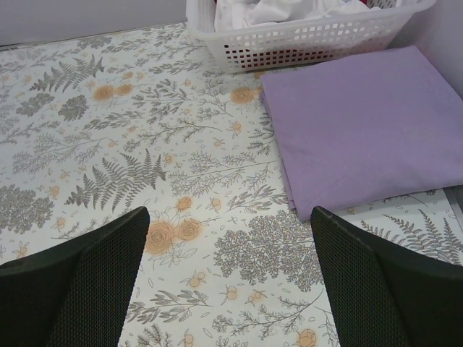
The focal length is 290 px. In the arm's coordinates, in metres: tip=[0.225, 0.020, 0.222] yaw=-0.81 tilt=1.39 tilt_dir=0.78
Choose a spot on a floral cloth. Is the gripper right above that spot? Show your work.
Floral cloth: pixel (121, 122)
Going straight down, the gripper lands at: (256, 282)
Gap right in the image ≈ -0.220 m
Gap up in the image ≈ 0.263 m
Image right, in the arm's axes = (cos(yaw), sin(yaw)) = (cos(-0.81), sin(-0.81)) = (0.689, -0.724)
Image up, in the arm's axes = (-sin(yaw), cos(yaw)) = (0.724, 0.689)
Move = gap right × image right + gap up × image up = -0.220 × (0.689, -0.724) + 0.263 × (0.724, 0.689) = (0.039, 0.340) m
Target = tip + move = (0.225, 0.020) + (0.039, 0.340) = (0.264, 0.360) m
Length of the move = √(0.039² + 0.340²) = 0.342 m
Lined up (within 0.02 m)? 0.342 ≥ 0.02, so no
